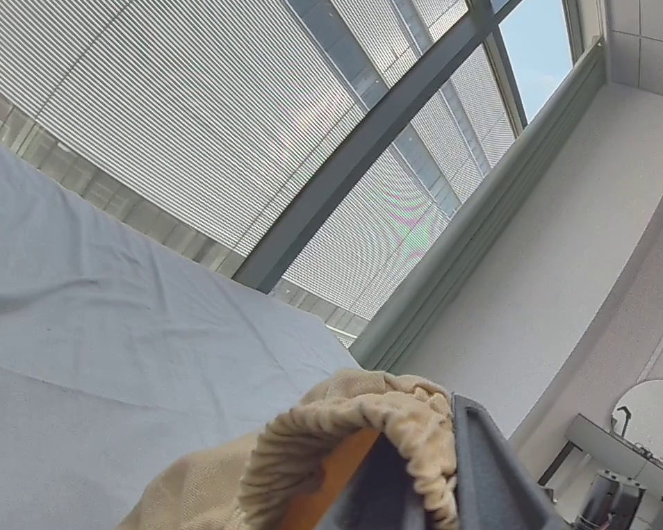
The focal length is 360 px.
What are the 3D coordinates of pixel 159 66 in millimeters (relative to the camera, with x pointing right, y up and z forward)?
(-548, 565, 974)

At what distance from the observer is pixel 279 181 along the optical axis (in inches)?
55.86

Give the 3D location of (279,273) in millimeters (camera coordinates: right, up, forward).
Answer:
(-206, -34, 1472)

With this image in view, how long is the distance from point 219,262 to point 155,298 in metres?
0.64

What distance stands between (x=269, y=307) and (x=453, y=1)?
1.58 m

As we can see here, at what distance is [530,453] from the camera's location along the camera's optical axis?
7.071 feet

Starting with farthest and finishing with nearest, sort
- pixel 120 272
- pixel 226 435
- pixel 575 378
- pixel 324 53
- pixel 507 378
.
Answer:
pixel 575 378
pixel 507 378
pixel 324 53
pixel 120 272
pixel 226 435

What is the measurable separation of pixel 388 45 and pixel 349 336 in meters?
1.46

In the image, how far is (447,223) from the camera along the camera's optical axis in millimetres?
1948

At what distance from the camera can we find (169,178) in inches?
46.60

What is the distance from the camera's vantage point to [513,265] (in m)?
1.99

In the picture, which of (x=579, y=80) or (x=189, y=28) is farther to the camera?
(x=579, y=80)

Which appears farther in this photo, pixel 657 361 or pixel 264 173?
pixel 657 361

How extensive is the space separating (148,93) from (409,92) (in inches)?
39.44

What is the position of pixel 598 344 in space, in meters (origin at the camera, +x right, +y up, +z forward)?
(1.872, -0.652, 2.133)

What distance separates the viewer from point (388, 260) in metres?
1.86

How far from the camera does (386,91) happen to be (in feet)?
4.78

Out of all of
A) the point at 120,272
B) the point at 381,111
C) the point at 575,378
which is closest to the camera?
the point at 120,272

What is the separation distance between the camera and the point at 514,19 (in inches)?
59.90

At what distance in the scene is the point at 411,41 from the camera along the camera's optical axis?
1.36m

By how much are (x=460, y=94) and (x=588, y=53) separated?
1.24 m

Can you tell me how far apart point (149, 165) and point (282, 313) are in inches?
27.18

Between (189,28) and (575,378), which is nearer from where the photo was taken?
(189,28)
